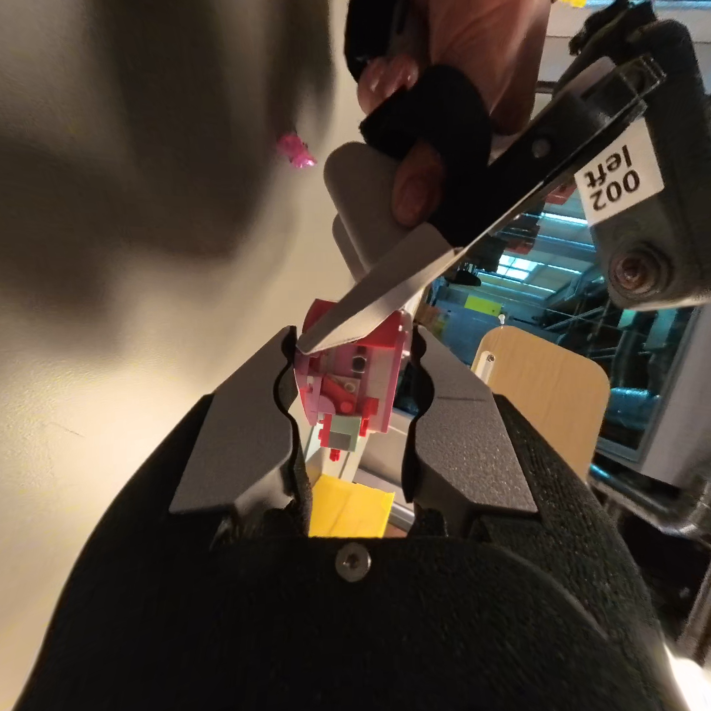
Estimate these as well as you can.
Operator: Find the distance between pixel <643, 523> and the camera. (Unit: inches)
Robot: Roughly 107.6 inches from the viewpoint.
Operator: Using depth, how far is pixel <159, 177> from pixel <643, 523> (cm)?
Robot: Somewhere around 410.0 centimeters.
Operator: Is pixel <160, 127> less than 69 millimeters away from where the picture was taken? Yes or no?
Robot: No
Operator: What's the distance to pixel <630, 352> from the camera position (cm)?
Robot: It's roughly 374.3 centimeters from the lens.
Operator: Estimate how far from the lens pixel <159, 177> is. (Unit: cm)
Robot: Maybe 9.6 centimeters.
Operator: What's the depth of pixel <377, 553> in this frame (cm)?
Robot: I'd say 5.1 centimeters.
